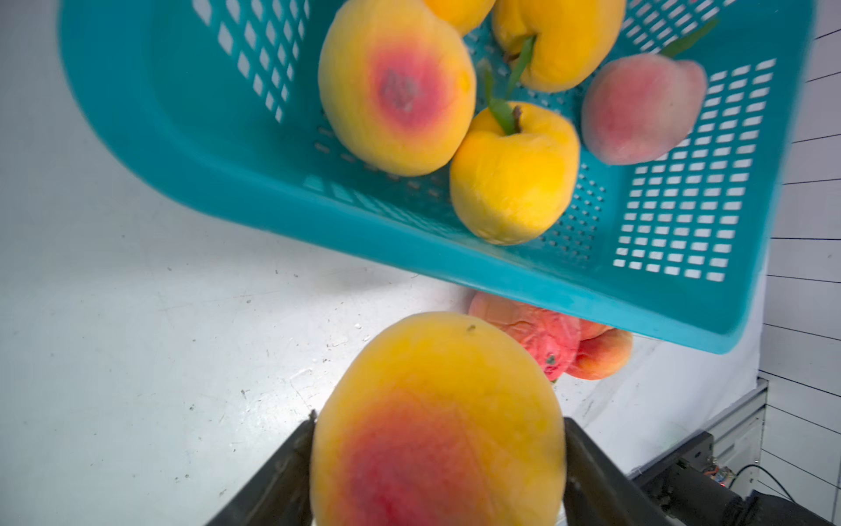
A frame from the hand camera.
wrist image vertical delta from the gripper axis to the yellow-orange peach near <437, 360>: 3.4 cm up
